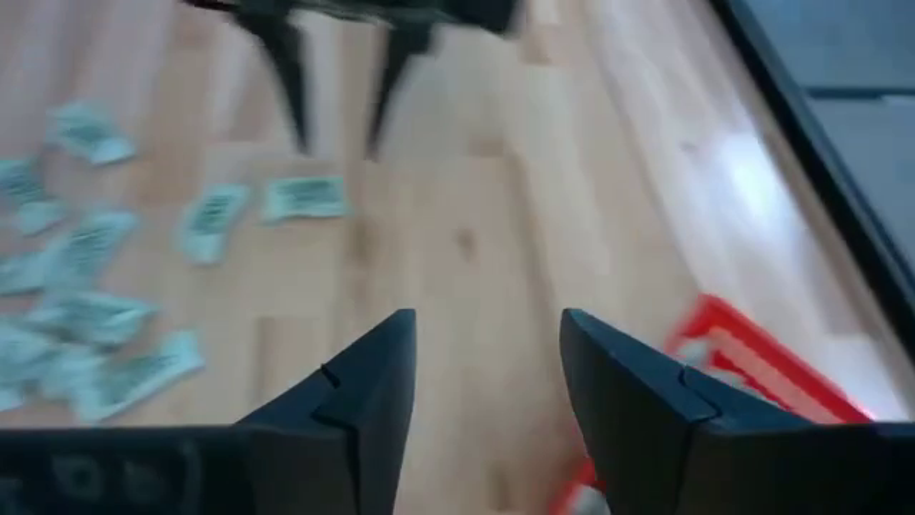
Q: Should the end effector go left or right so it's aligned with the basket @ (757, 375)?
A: Right, judging by the image.
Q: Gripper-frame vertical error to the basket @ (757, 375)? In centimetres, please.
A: The basket @ (757, 375) is 8.7cm down.
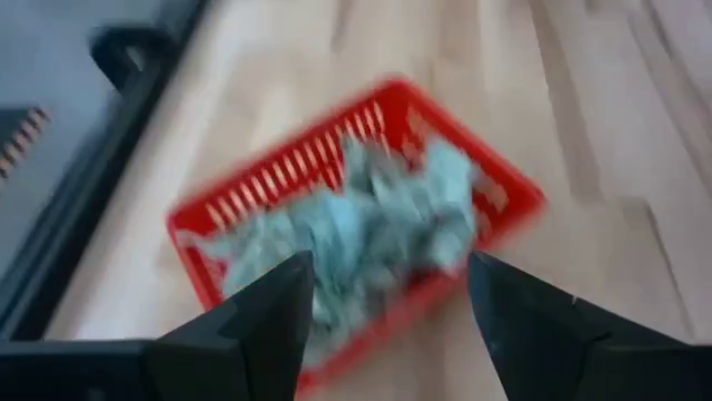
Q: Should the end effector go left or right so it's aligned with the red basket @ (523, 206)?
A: Right, judging by the image.
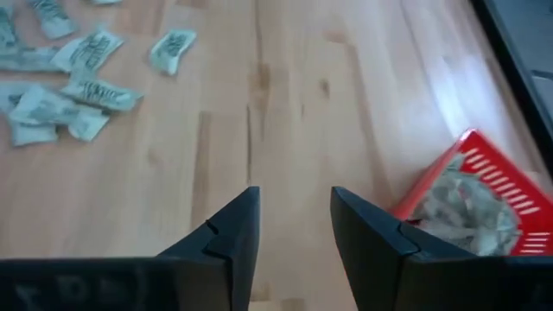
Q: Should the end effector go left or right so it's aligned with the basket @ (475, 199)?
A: Right, judging by the image.
